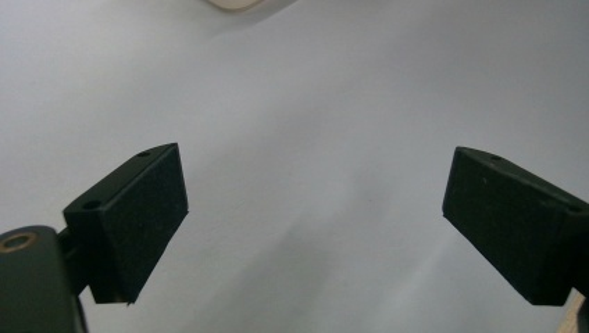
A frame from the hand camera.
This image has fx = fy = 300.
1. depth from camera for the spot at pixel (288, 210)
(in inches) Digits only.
6.2
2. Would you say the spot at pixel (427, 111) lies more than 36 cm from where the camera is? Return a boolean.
False
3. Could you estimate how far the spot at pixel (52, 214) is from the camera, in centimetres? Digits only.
16.3
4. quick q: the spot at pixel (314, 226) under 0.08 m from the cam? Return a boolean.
False
